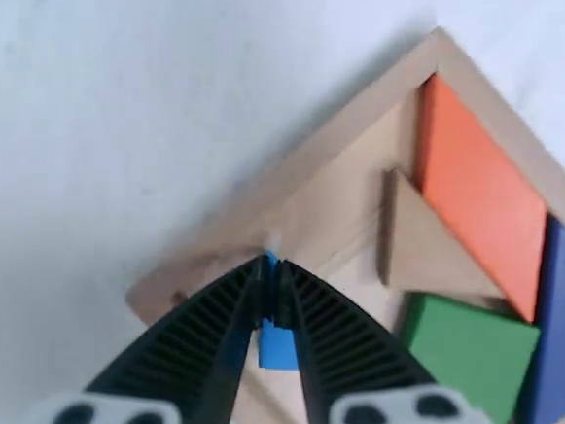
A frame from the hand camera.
> Work out how far the square wooden tray located at (335, 139) is from the tan triangle located at (422, 247).
Straight-line distance, the square wooden tray located at (335, 139) to the tan triangle located at (422, 247): 3.9 centimetres.
> From this vantage point, how far off is the tan triangle located at (422, 247)?
In camera coordinates, the tan triangle located at (422, 247) has a depth of 12.3 centimetres.
> Distance from camera to the green square located at (471, 348): does it exceed 8.2 centimetres? (Y/N)
Y
